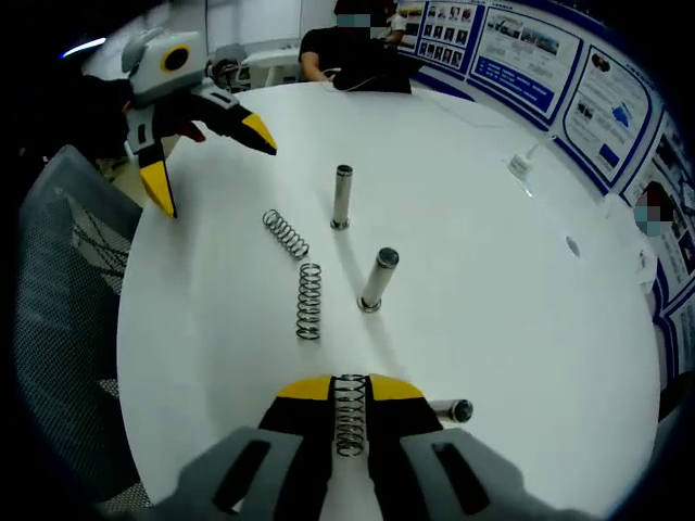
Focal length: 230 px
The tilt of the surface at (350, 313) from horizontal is 0 deg.
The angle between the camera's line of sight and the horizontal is 56 deg.
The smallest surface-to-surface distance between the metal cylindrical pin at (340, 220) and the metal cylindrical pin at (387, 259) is 0.06 m.
